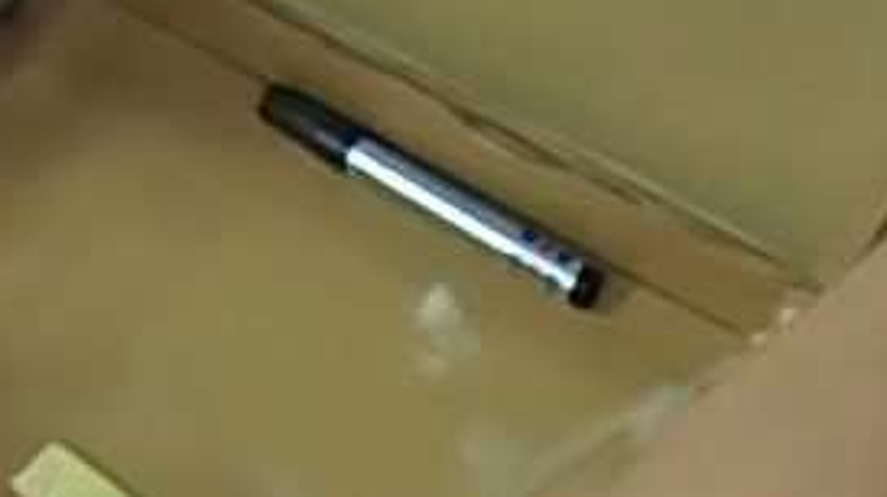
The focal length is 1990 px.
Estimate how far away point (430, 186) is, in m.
0.665
